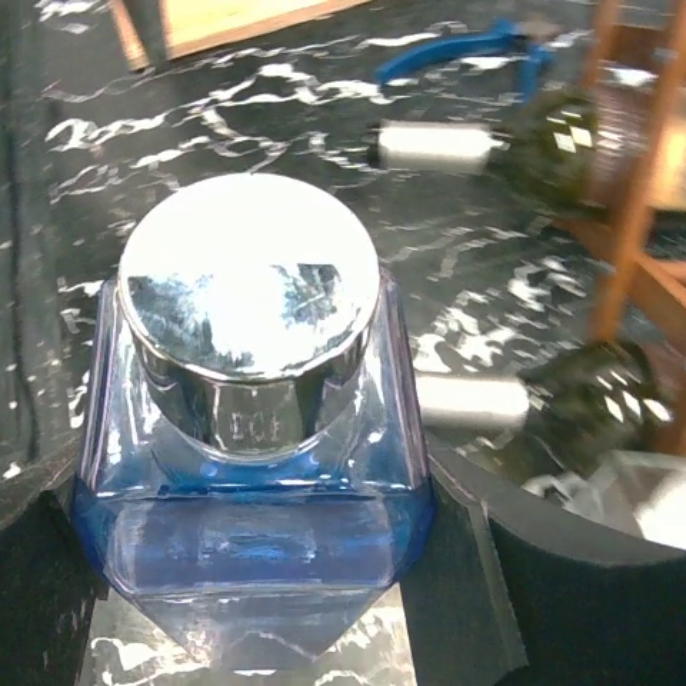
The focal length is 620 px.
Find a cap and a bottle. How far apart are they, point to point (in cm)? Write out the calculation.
Cap: at (249, 279), depth ≈ 8.6 cm
Bottle: at (253, 499), depth ≈ 9.1 cm
Offset across the image ≈ 3.2 cm
Depth offset = 9.1 - 8.6 = 0.5 cm
Straight-line distance = √(offset across the image² + depth offset²) = √(3.2² + 0.5²) = 3.2 cm
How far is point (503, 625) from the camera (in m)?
0.08
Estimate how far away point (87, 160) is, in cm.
47.5
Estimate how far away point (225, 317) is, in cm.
8.3
